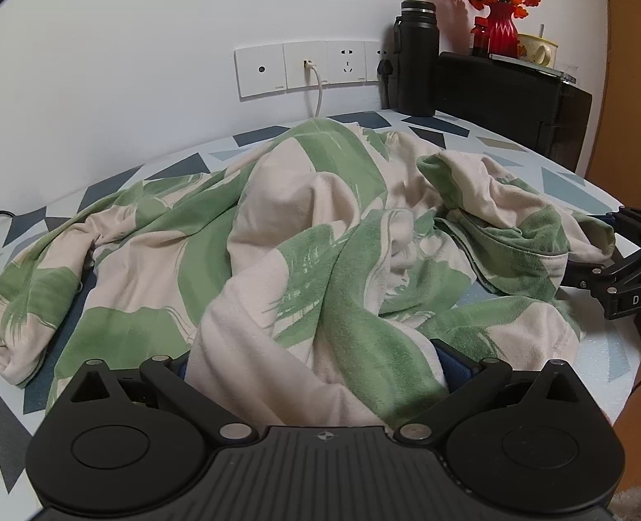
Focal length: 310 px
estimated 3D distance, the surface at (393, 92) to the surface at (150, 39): 469mm
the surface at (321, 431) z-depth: 61mm
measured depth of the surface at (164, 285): 194mm
